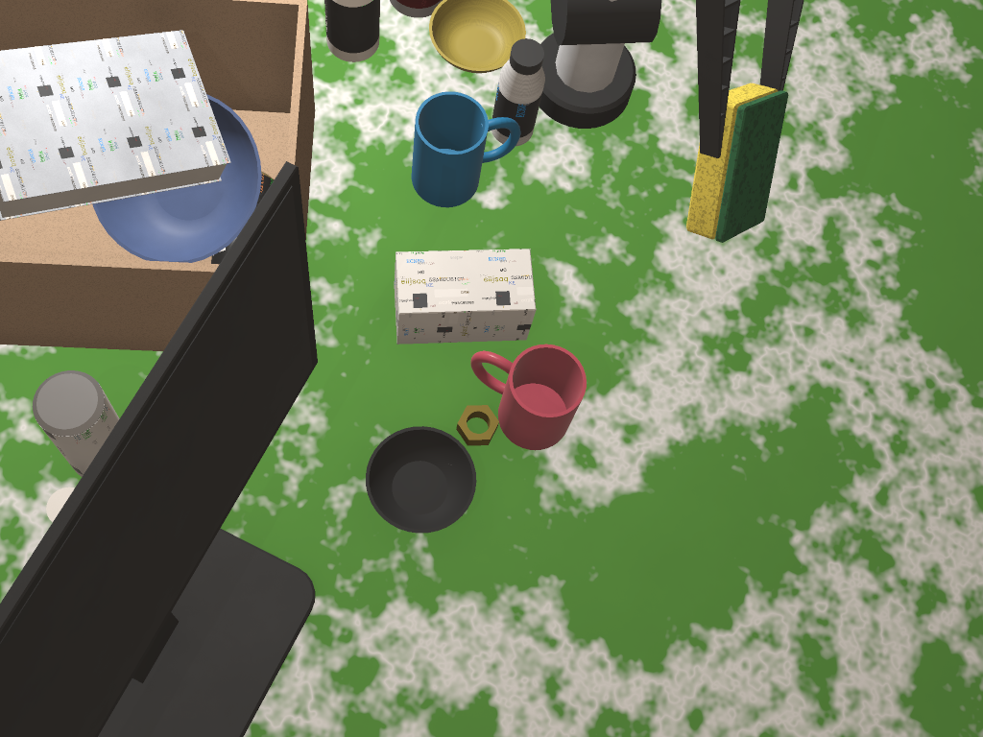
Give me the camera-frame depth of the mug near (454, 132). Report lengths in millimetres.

1156

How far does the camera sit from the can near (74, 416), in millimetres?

918

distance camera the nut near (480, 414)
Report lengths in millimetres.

1080

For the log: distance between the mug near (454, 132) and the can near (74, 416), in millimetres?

450

